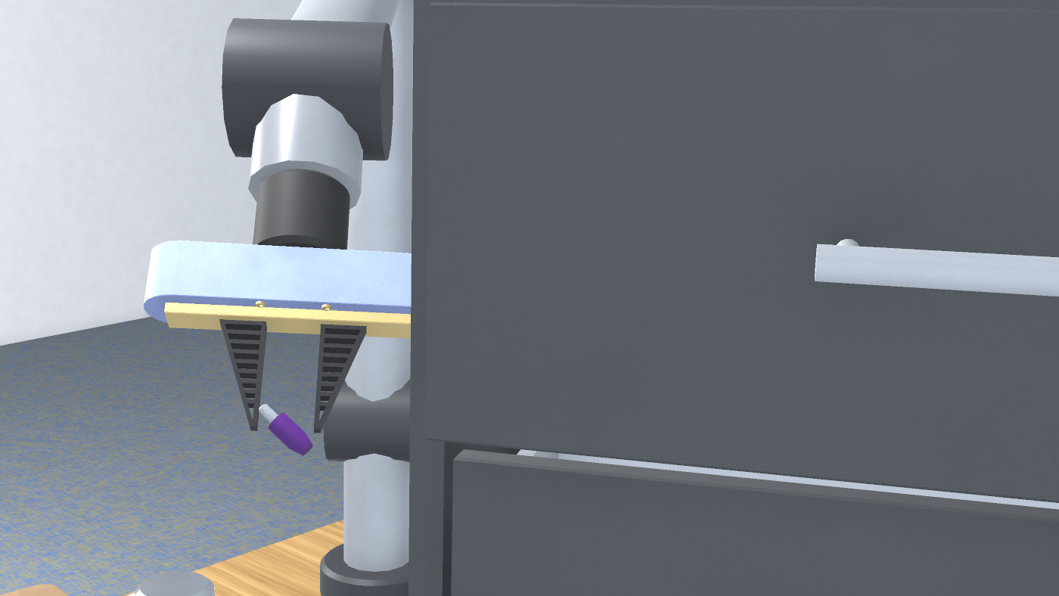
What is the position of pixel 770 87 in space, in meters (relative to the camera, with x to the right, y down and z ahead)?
(0.076, -0.066, 0.361)

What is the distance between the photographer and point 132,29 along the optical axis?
5.026m

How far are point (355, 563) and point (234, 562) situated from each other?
0.165 metres

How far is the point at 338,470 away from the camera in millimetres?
3270

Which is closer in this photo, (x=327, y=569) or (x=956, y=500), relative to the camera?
(x=956, y=500)

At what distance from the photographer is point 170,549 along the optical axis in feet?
8.838

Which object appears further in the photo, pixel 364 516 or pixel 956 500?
pixel 364 516

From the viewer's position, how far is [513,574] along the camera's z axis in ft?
1.470

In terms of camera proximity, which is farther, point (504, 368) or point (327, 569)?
point (327, 569)

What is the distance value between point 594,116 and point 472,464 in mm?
148

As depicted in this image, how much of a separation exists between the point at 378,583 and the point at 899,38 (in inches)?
31.86

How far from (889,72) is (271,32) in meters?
0.401

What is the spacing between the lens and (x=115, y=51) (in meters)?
4.962

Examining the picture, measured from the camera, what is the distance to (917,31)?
1.142 feet

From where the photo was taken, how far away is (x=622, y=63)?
0.370 metres

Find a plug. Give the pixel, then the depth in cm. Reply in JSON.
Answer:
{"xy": [287, 430], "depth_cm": 57.9}

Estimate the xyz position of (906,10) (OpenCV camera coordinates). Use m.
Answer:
(0.114, -0.087, 0.348)

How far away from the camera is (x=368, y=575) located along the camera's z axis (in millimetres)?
1051
